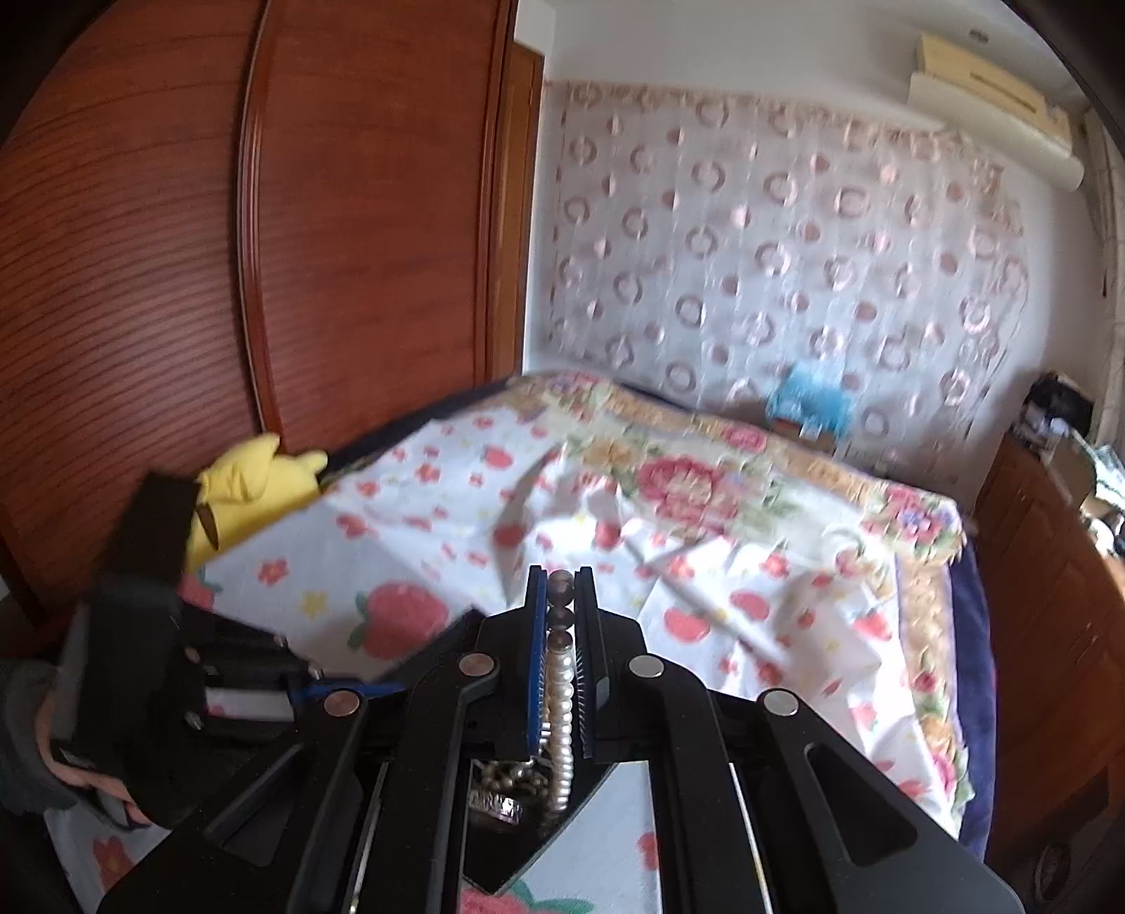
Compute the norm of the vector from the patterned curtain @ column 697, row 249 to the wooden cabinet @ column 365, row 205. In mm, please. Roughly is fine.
approx 1421 mm
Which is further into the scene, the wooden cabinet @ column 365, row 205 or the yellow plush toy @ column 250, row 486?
I'd go with the wooden cabinet.
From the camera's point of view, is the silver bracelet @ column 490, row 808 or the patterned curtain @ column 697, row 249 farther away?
The patterned curtain, by depth.
